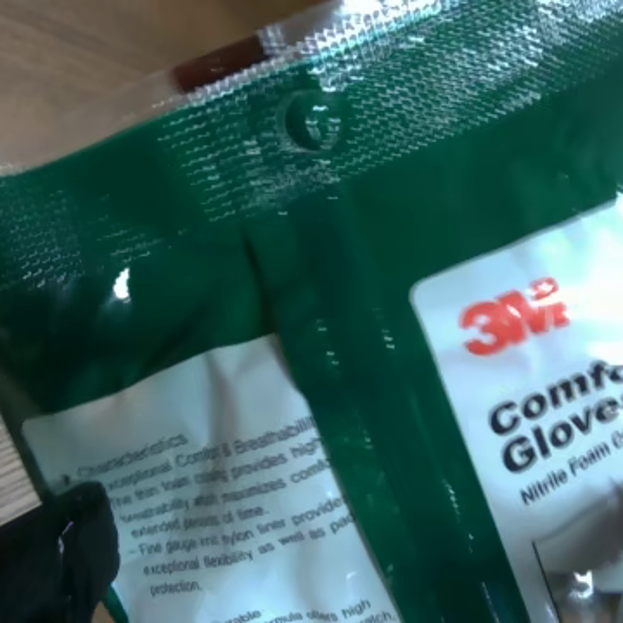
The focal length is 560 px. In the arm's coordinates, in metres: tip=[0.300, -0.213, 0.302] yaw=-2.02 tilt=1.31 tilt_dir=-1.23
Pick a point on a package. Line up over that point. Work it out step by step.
Package: at (360, 286)
Going straight down, the gripper lands at: (381, 512)
Error right in the image ≈ -0.018 m
Error up in the image ≈ 0.035 m
Image right, in the arm's axes = (cos(yaw), sin(yaw)) = (cos(-2.02), sin(-2.02)) = (-0.434, -0.901)
Image up, in the arm's axes = (-sin(yaw), cos(yaw)) = (0.901, -0.434)
Move = error right × image right + error up × image up = -0.018 × (-0.434, -0.901) + 0.035 × (0.901, -0.434) = (0.039, 0.001) m
New position = tip + move = (0.300, -0.213) + (0.039, 0.001) = (0.339, -0.212) m
Length of the move = √(0.039² + 0.001²) = 0.039 m
Lined up already (within 0.02 m)? 0.039 ≥ 0.02, so no
